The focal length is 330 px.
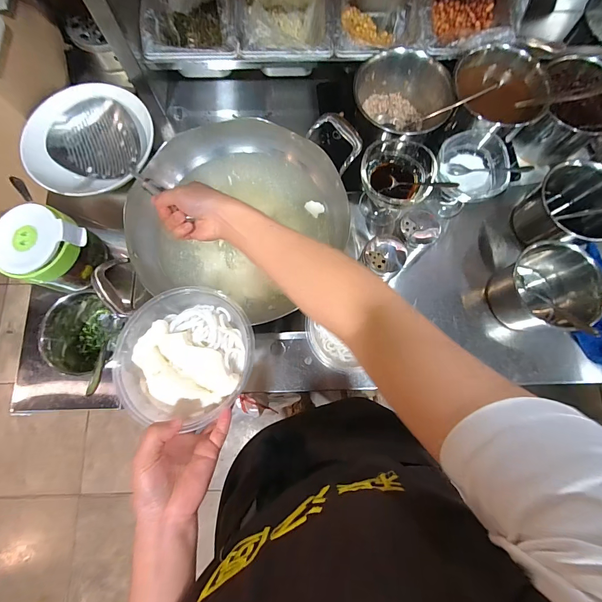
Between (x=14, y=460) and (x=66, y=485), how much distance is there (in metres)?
0.201

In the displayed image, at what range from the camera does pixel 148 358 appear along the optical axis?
0.370m

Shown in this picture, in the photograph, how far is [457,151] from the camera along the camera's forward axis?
539 millimetres

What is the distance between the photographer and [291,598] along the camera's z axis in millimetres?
197

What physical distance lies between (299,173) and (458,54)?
32.7 centimetres

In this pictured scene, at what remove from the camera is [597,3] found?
1.936 feet

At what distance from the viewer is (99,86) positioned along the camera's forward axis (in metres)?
0.575

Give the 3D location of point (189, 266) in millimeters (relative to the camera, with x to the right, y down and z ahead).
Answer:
(-199, -63, 589)

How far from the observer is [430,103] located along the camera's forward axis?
56.6 centimetres

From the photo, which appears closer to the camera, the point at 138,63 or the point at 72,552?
the point at 138,63

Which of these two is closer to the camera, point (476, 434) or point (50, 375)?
point (476, 434)

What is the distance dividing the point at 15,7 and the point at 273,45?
44.4 centimetres

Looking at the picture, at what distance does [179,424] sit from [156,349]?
0.307ft

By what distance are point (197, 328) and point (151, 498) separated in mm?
169

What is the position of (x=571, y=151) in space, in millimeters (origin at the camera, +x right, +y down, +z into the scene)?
(504, -279, 599)

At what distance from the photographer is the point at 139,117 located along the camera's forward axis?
57.0 cm

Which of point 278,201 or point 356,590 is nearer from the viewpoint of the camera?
point 356,590

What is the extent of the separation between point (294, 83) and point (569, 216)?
61.1 cm

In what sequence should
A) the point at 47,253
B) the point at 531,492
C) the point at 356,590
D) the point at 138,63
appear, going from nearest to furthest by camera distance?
the point at 531,492, the point at 356,590, the point at 47,253, the point at 138,63

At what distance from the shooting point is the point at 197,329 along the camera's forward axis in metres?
0.394

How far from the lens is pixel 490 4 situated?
57.1cm

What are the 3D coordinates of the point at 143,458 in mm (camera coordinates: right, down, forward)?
(-142, 142, 308)

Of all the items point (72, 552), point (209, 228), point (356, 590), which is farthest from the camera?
point (72, 552)
